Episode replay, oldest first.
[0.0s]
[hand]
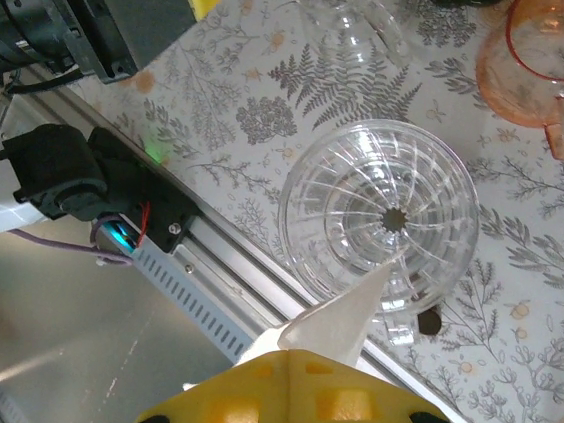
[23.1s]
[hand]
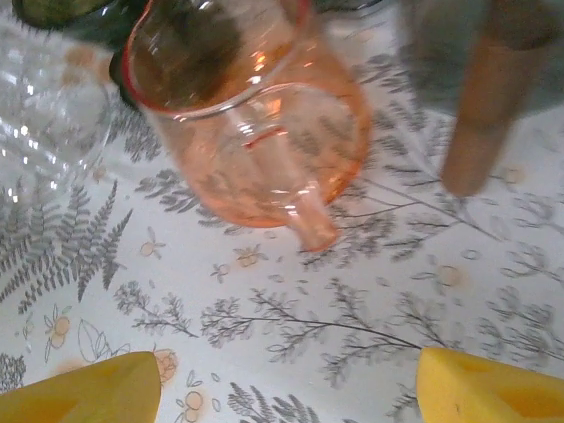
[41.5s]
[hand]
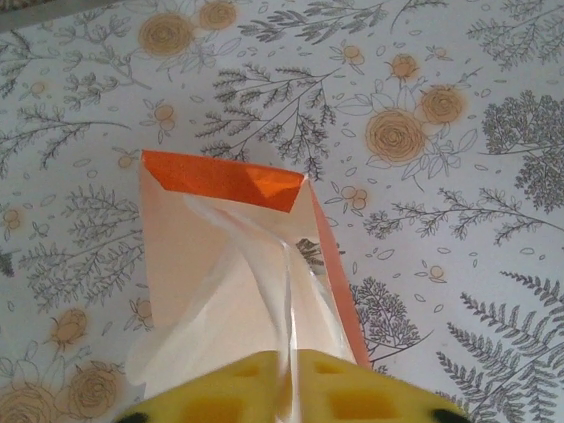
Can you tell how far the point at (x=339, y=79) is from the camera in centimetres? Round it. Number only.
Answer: 28
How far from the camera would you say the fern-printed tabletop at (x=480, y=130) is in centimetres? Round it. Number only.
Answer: 26
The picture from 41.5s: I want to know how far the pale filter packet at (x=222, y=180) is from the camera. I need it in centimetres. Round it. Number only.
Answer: 12
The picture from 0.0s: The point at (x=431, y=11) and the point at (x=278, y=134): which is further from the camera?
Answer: point at (x=278, y=134)
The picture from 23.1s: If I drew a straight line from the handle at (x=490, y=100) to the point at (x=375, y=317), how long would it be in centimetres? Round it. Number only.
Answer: 10
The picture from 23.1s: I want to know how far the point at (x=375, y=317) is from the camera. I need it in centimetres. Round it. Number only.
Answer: 17
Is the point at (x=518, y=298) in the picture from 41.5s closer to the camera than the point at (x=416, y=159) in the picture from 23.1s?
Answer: No.
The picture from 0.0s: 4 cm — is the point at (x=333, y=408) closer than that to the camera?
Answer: No.
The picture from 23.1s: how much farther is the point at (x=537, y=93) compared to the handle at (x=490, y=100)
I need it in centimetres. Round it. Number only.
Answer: 7
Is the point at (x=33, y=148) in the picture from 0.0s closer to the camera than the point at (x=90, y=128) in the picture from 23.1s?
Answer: No.
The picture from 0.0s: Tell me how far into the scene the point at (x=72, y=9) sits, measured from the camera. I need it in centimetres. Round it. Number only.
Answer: 16
